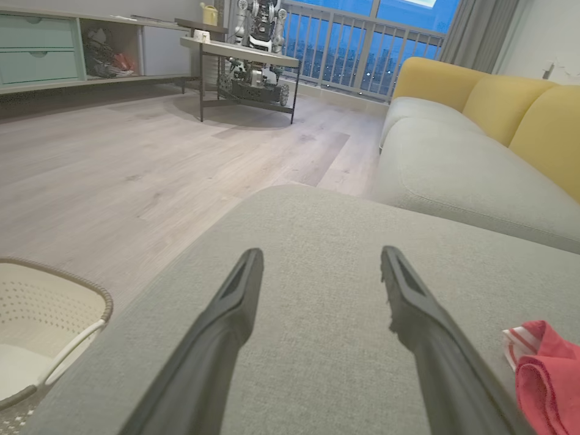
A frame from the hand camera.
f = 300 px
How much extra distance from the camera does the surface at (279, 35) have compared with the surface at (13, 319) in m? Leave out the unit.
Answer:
1.92
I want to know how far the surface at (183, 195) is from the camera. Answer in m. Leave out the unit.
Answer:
1.17
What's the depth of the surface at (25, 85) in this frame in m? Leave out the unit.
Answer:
1.51
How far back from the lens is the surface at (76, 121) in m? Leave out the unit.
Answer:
1.64
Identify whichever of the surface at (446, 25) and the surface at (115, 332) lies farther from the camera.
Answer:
surface at (446, 25)
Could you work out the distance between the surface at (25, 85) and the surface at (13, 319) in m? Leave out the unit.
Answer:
1.45
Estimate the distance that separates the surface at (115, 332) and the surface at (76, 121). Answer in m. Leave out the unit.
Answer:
1.80
